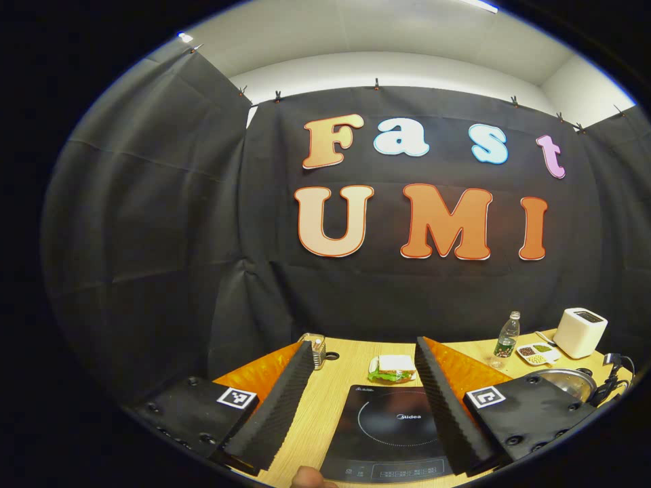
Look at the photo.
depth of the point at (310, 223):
787 millimeters
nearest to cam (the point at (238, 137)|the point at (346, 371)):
the point at (346, 371)
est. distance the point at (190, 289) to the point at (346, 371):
572 millimeters
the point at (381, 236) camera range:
731 millimeters
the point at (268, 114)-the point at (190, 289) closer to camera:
the point at (190, 289)
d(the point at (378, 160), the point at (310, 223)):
358 millimeters
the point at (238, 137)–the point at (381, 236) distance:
769 millimeters
